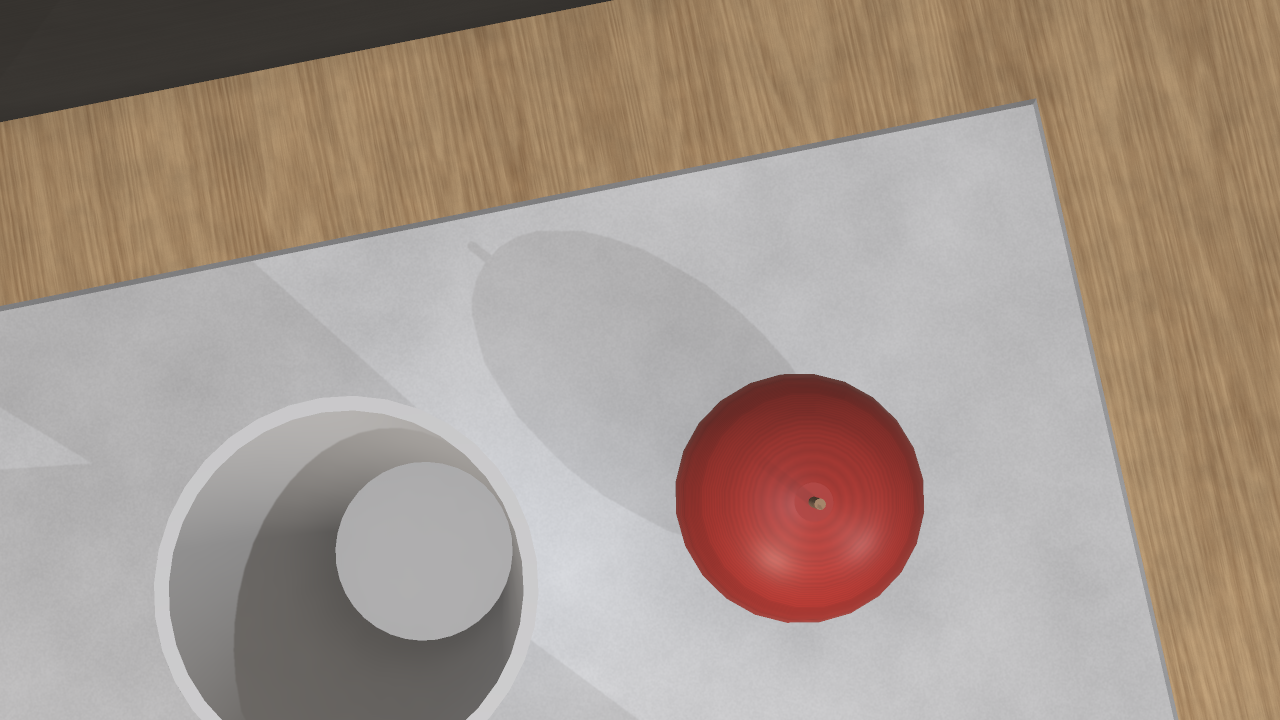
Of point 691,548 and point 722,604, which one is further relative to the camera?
point 722,604

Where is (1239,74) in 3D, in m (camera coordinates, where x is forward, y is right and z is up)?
(1.185, 0.582, 0.277)

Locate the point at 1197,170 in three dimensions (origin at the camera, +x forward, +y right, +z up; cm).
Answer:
(117.9, 53.8, 18.3)

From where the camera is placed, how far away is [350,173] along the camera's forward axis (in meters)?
1.182

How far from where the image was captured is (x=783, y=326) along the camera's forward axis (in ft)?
1.120

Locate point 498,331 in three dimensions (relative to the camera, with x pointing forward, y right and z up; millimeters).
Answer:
(342, -40, 8)

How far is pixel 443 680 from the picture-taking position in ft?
0.951

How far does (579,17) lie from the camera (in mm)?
1192

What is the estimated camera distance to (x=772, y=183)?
13.55 inches

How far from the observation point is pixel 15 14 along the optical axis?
96.4 cm

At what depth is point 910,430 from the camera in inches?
13.36

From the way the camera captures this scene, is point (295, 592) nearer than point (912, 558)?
Yes

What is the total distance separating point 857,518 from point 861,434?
0.065ft

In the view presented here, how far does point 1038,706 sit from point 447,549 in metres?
0.167

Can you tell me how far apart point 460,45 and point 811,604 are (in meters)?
0.996

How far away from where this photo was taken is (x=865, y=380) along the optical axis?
0.340m

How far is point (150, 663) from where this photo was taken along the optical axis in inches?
13.22

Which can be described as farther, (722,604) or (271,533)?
(722,604)

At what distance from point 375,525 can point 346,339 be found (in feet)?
0.172

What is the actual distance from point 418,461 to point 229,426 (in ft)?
0.181

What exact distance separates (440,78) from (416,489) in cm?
91.7
